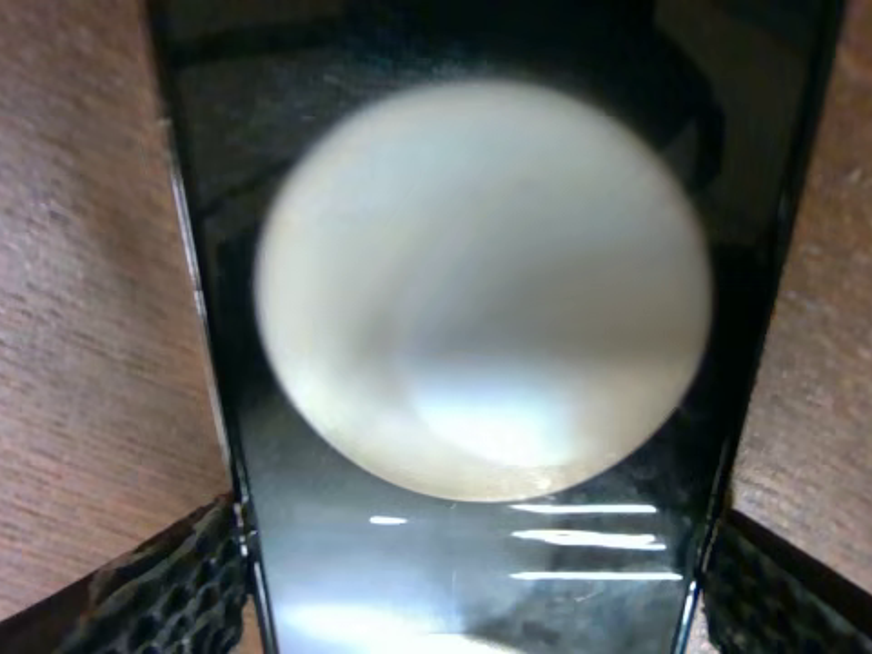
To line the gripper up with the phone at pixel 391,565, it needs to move 14 millimetres to the left.
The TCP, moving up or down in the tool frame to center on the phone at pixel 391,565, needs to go 3 millimetres down.
